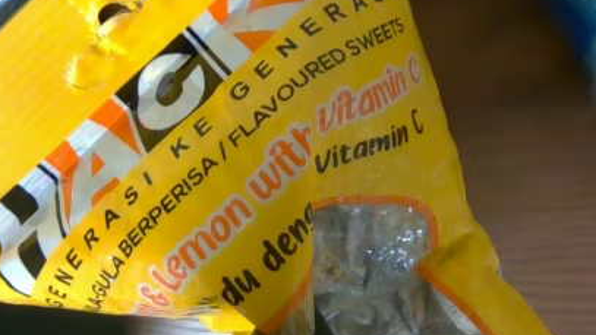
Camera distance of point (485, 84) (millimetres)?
179 millimetres
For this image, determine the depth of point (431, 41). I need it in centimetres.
18.1 centimetres
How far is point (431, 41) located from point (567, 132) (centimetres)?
6.0 centimetres
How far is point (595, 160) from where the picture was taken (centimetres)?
17.6 centimetres
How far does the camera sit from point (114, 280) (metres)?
0.087 metres
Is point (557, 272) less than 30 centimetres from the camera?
yes
